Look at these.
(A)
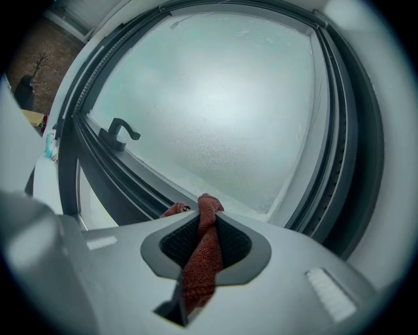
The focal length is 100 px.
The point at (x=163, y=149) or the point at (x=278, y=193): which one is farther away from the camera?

The point at (x=163, y=149) is the farther one.

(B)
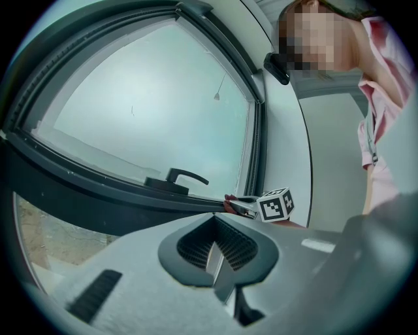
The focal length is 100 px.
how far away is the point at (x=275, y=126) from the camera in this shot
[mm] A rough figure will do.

Close to 582 millimeters.

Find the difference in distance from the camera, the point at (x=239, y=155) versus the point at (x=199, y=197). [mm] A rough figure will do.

Around 257 millimeters deeper.

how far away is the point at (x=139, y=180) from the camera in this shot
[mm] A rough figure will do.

Roughly 208 millimeters.

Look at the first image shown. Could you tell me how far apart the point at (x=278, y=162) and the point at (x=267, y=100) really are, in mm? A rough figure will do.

Roughly 117 millimeters in a straight line.

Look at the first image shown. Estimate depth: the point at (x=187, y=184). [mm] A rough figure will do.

Close to 173 millimeters.

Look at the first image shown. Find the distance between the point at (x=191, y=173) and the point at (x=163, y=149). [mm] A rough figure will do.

It comes to 74 millimeters.

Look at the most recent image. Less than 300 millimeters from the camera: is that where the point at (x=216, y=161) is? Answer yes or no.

no

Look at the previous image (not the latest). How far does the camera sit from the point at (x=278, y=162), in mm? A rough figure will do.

Around 150 millimeters.

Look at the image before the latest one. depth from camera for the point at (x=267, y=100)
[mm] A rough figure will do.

It's 152 millimeters away.

